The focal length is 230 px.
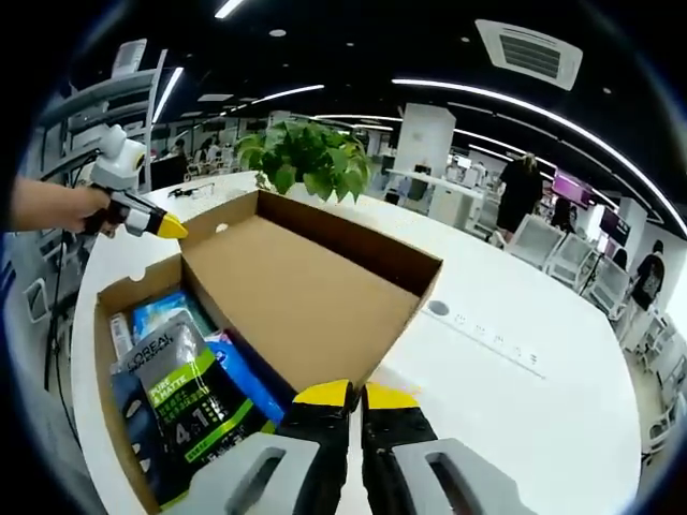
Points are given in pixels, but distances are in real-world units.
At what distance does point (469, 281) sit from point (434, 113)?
5710mm

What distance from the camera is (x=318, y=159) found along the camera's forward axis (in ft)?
1.617

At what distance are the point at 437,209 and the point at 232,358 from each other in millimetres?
3130

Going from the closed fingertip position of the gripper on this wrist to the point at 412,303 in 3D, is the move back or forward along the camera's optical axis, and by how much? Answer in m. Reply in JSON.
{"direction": "forward", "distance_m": 0.075}

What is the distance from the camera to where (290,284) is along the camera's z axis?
8.43 inches

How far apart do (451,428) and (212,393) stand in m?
0.240

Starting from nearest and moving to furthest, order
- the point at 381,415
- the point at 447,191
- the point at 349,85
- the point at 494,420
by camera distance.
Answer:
1. the point at 381,415
2. the point at 494,420
3. the point at 447,191
4. the point at 349,85

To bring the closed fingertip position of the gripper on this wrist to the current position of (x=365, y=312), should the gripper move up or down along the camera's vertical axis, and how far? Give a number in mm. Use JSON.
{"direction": "up", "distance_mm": 23}

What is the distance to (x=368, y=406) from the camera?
0.084 meters

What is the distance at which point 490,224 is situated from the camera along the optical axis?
2.466 m

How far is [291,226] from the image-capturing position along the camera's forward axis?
0.921 feet

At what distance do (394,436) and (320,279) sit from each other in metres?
0.172

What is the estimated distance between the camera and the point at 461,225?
9.795 ft

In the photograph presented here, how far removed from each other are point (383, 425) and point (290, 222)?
0.260m

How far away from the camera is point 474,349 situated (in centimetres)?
30.8

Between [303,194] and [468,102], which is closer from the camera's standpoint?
[303,194]

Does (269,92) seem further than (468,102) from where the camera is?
Yes

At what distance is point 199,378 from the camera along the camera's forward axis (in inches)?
5.15

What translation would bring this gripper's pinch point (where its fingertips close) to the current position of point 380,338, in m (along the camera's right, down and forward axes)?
(0.010, -0.004, 0.049)

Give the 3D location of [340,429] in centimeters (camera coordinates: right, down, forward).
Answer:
(-0.5, 5.5, 6.8)

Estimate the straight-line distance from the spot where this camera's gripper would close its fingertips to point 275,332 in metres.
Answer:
0.091

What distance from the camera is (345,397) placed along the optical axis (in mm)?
92

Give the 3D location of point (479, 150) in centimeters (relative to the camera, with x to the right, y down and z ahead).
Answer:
(355.3, -352.6, 501.9)

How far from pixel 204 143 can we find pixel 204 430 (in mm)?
6798

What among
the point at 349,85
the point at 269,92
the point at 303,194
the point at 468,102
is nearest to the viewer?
the point at 303,194

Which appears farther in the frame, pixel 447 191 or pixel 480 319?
pixel 447 191

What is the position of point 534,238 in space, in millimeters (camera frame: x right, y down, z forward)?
(1461, -295, 1401)
